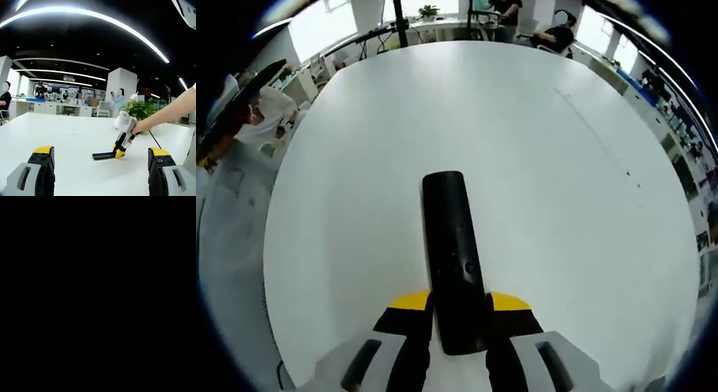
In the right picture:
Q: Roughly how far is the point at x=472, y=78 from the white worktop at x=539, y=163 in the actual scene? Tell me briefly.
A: About 221 mm, straight-line.
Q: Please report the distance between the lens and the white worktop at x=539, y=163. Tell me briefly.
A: Roughly 174 mm.
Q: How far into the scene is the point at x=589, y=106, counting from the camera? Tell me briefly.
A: About 246 mm from the camera.
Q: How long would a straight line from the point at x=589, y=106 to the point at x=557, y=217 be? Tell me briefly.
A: Roughly 322 mm in a straight line.
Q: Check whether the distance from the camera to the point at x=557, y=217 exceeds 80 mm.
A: Yes.
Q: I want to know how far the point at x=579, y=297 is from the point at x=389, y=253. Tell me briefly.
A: Best guess: 182 mm.
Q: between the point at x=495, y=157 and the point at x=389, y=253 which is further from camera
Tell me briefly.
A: Farther: the point at x=495, y=157
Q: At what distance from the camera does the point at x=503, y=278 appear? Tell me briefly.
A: Roughly 129 mm from the viewpoint.
